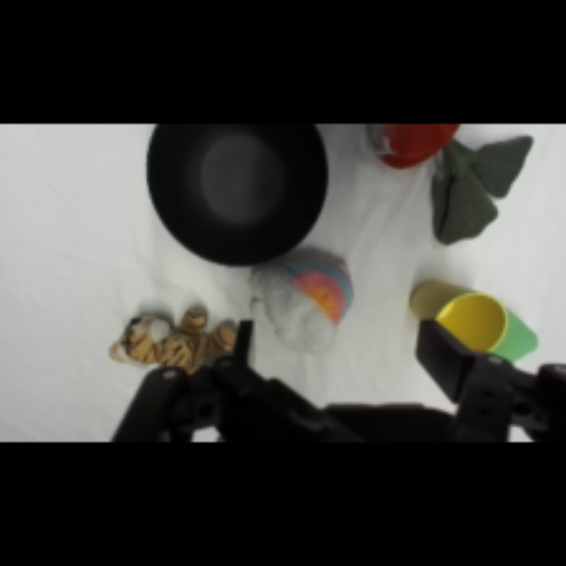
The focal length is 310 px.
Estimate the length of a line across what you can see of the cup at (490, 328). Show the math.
Real size ≈ 16.1 cm
Edges: (421, 287), (529, 352)
Apparent size = √((529 − 421)² + (352 − 287)²) = 126 px
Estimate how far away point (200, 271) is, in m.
0.388
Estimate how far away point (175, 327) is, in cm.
40.5
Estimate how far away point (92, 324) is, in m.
0.408
